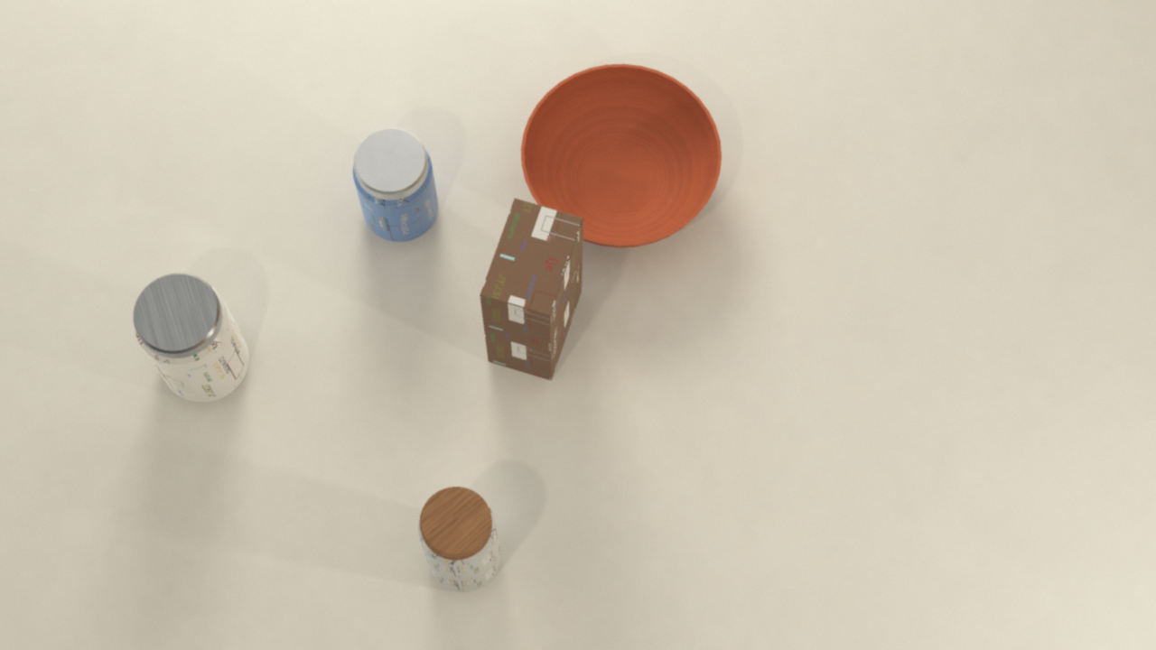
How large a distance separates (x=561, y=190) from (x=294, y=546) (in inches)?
15.42

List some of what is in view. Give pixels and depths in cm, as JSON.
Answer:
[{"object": "box", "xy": [533, 288], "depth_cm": 136.2}]

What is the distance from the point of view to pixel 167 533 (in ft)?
4.788

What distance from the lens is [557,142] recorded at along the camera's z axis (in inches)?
61.71

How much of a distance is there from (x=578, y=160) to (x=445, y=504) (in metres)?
0.388

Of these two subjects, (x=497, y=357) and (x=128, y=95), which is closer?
(x=497, y=357)

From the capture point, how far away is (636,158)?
1.577m

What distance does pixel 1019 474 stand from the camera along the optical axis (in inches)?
58.37

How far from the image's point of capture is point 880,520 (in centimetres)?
146.8

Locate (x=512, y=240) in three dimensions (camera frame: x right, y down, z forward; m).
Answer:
(-0.052, -0.067, 1.376)

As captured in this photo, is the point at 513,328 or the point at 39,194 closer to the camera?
the point at 513,328

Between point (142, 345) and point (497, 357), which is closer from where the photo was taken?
point (142, 345)

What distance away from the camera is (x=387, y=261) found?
1545mm

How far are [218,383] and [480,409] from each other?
0.733 ft

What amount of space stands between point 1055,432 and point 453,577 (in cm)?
53.3

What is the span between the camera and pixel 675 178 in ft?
5.140

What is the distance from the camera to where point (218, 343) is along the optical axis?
4.608 ft

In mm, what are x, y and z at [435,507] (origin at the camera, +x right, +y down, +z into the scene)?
(-109, 140, 1334)
